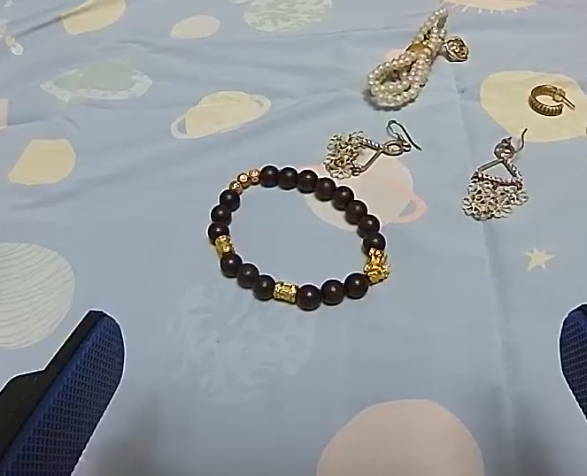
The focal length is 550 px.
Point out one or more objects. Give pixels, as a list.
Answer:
- dark beaded bracelet (298, 236)
- pearl strand (412, 66)

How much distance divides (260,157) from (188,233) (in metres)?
0.04

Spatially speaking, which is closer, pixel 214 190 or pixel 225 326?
pixel 225 326

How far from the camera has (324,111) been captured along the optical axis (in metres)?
0.24

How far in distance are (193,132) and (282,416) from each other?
5.36 inches

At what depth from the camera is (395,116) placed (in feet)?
0.76

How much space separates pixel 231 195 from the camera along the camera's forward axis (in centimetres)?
21.0

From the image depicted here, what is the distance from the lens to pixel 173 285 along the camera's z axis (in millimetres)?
193

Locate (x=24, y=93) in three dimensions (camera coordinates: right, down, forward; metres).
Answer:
(-0.157, -0.078, 0.282)

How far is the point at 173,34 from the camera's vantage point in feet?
0.97

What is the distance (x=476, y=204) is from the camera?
0.20 meters

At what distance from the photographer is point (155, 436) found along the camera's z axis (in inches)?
6.28

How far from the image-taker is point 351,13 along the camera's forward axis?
28.6 centimetres

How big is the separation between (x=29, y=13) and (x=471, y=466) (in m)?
0.39

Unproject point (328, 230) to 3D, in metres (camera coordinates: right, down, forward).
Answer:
(0.013, -0.003, 0.199)

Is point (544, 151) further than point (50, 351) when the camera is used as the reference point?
Yes

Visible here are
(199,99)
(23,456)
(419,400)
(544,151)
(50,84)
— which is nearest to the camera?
(23,456)

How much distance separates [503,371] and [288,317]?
0.07 m
